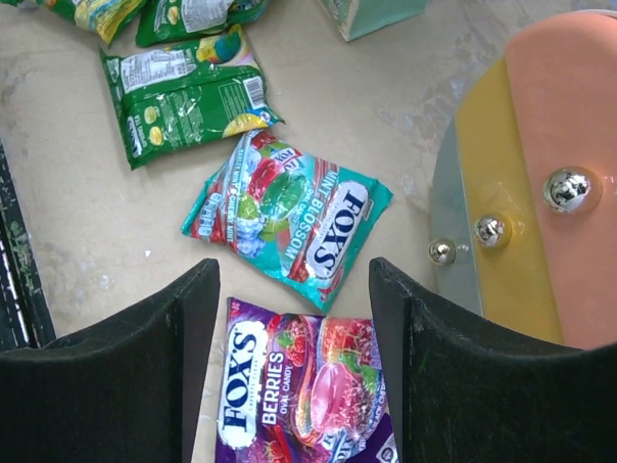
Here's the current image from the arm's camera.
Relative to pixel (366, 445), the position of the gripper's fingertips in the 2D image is higher.
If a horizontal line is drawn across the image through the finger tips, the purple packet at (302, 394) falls below it.
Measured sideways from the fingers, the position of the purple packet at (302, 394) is 0.6 centimeters to the right.
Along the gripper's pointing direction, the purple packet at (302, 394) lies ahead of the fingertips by 1.0 centimeters.
